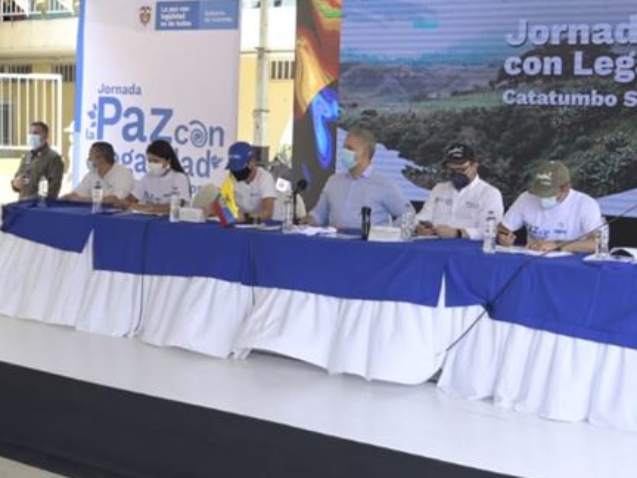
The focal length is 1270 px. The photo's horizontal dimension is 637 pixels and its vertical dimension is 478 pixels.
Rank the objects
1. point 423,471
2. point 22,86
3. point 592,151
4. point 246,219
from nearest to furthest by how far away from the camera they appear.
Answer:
point 423,471 → point 246,219 → point 592,151 → point 22,86

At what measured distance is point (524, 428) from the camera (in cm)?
547

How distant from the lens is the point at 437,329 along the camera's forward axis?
6044mm

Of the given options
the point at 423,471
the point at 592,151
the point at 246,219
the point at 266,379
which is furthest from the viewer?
the point at 592,151

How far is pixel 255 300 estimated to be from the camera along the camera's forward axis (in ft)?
21.9

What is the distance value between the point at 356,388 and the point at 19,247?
2779 millimetres

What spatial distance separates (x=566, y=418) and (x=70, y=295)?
3169 millimetres

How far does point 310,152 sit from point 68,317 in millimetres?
4804

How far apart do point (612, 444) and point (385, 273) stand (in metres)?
1.38

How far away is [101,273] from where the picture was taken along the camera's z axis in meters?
7.33

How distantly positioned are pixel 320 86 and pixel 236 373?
233 inches

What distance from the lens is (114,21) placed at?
11208 mm

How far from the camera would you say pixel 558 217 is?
628 cm

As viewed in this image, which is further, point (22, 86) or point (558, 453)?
point (22, 86)

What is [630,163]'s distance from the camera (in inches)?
404

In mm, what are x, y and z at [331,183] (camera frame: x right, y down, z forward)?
(69, -316, 7254)

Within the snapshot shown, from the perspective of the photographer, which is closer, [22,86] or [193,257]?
[193,257]

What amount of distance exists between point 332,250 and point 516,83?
4.90 meters

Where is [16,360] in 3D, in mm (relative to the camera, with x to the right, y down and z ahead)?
(-1532, 622, 6364)

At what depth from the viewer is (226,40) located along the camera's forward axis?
10.5 metres

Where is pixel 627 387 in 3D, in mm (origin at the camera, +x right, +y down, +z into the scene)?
(1280, 615, 5484)

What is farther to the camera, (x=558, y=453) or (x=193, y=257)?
(x=193, y=257)

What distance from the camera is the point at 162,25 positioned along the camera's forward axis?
1091 cm
